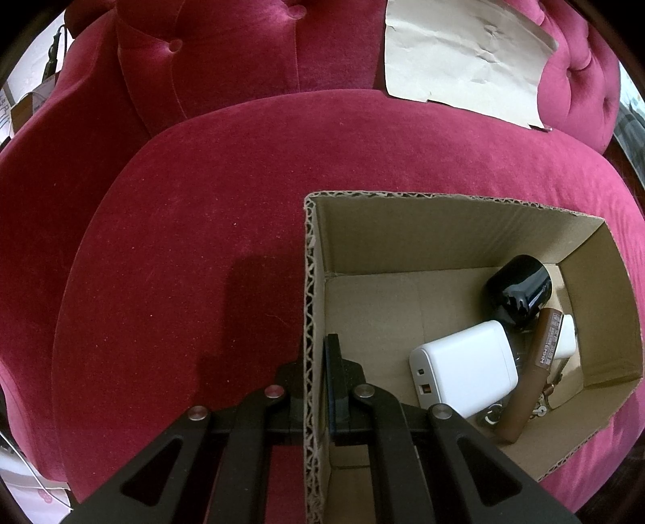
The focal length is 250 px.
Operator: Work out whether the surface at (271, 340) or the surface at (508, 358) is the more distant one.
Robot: The surface at (271, 340)
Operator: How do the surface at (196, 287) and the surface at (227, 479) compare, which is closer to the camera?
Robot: The surface at (227, 479)
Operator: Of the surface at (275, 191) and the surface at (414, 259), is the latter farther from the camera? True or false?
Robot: False
